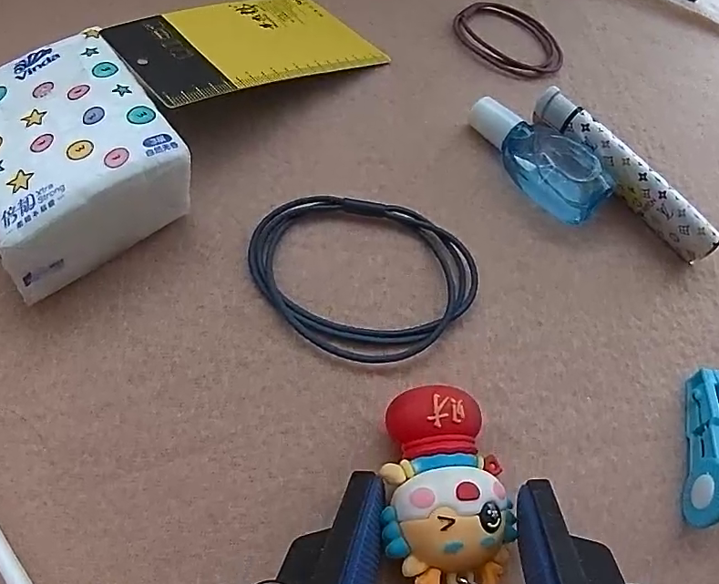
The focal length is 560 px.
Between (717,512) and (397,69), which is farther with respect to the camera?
(397,69)

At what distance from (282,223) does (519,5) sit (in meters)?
0.18

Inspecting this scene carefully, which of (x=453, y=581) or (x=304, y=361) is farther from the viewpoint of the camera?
(x=304, y=361)

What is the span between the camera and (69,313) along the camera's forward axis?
0.436 feet

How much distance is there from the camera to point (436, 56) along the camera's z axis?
21.0 centimetres

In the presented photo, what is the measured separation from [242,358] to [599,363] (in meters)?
0.10

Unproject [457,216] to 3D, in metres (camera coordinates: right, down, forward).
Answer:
(0.029, -0.023, 0.169)

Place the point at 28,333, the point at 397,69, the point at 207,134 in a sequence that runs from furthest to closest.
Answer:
the point at 397,69, the point at 207,134, the point at 28,333

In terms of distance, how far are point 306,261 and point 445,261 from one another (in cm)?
3.9

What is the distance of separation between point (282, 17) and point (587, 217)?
0.430ft

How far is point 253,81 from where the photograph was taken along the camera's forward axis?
0.16 meters

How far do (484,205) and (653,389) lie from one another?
7.9 centimetres

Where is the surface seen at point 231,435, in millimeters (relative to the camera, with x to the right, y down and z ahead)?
(-31, 33, 126)

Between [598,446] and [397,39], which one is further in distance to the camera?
[397,39]

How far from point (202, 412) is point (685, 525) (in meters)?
0.14

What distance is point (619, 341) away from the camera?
0.16m

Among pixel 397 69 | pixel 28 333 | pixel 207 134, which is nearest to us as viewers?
pixel 28 333

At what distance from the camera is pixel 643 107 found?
0.23 metres

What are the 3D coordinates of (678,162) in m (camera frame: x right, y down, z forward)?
(0.135, -0.059, 0.210)

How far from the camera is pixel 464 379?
0.14 metres

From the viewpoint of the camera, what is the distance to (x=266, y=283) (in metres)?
0.14

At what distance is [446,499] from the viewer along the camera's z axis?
0.347 feet

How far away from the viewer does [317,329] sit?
14.1 cm
